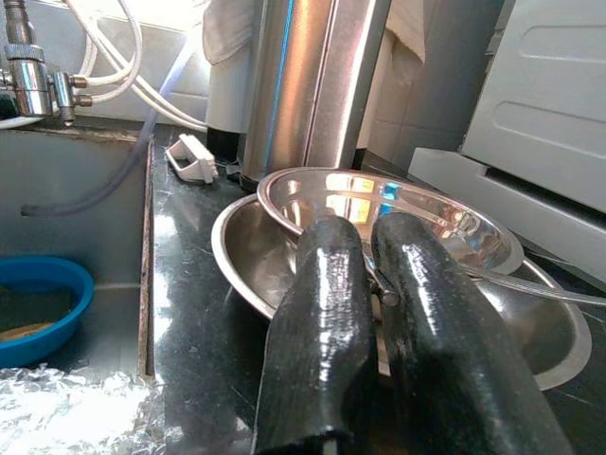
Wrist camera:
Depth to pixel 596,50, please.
14.5 in
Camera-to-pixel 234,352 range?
6.5 in
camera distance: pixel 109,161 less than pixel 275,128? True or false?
false
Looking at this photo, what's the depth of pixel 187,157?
14.8 in
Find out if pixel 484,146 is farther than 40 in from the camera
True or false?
false
